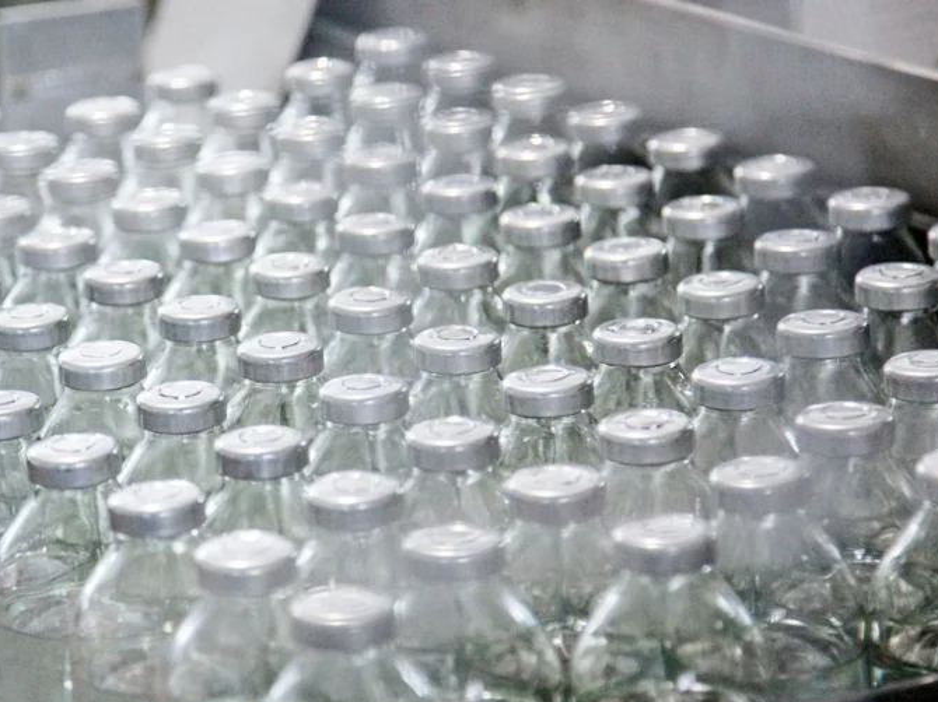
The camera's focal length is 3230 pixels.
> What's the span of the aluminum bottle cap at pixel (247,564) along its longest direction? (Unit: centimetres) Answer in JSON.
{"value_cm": 2.9}
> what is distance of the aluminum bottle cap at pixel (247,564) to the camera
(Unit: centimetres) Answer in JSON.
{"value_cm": 93.9}
